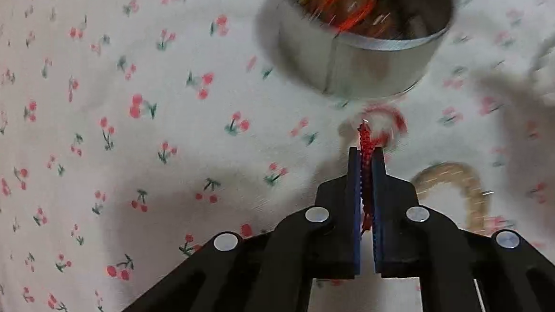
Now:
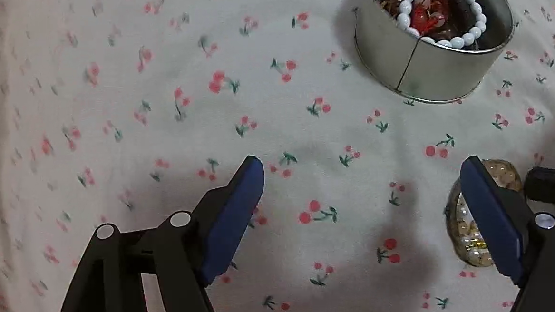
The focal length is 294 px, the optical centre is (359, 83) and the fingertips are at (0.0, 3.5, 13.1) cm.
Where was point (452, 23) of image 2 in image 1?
[390, 8]
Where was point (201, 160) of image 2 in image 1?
[132, 191]
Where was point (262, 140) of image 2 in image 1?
[183, 166]
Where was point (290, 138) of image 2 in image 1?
[210, 161]
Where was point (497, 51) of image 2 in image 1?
[438, 38]
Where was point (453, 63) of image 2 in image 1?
[384, 57]
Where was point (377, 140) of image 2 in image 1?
[305, 153]
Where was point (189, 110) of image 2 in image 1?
[115, 139]
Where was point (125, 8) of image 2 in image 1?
[54, 36]
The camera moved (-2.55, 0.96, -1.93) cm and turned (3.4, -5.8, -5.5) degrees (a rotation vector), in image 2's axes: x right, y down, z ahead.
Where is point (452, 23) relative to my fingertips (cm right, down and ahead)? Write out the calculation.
Same point in image 1: (390, 8)
Lens distortion: too large to triangulate
Estimated depth ~ 19.5 cm
Right of the camera ~ 6.4 cm
Down from the camera ~ -4.2 cm
From the fingertips = (right, down, depth) - fingertips = (6.4, -4.2, 19.5) - (0.0, 3.5, 13.1) = (6.4, -7.7, 6.4) cm
Is that point where the fingertips would close? no
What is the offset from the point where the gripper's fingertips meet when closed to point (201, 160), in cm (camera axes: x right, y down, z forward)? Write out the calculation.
Same point in image 1: (132, 191)
Lens distortion: too large to triangulate
Estimated depth ~ 13.5 cm
Right of the camera ~ -8.3 cm
Down from the camera ~ 4.1 cm
From the fingertips = (right, down, depth) - fingertips = (-8.3, 4.1, 13.5) - (0.0, 3.5, 13.1) = (-8.3, 0.6, 0.4) cm
Is that point where the fingertips would close? no
